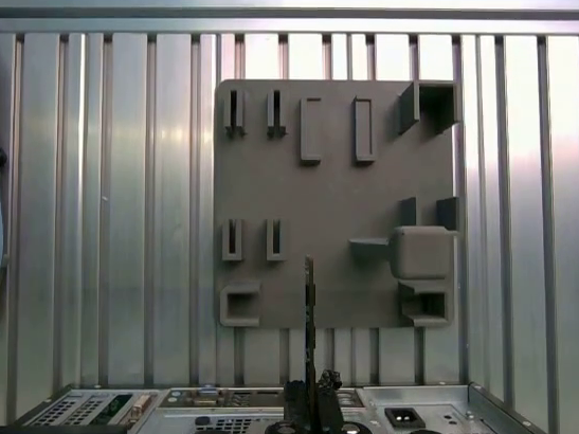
Prompt: Range to the surface at (x=112, y=398)?
(A) 59.7 cm
(B) 32.4 cm
Response: (B) 32.4 cm

Prompt: So how far away from us is the surface at (x=318, y=220) in this picture?
(A) 19.2 cm
(B) 5.3 cm
(C) 36.4 cm
(D) 10.1 cm
Response: (C) 36.4 cm

Prompt: Estimate depth: the surface at (x=82, y=327).
(A) 35.6 cm
(B) 16.4 cm
Response: (A) 35.6 cm

Prompt: Is the surface at (x=47, y=75) more distant from the camera than 20 cm?
(A) Yes
(B) No
Response: (A) Yes

Prompt: Under 60 cm from the camera, the surface at (x=168, y=85)?
(A) No
(B) Yes
Response: (B) Yes

Prompt: How far is the surface at (x=47, y=75) located from the surface at (x=168, y=85)?
(A) 10.8 cm
(B) 6.8 cm
Response: (A) 10.8 cm

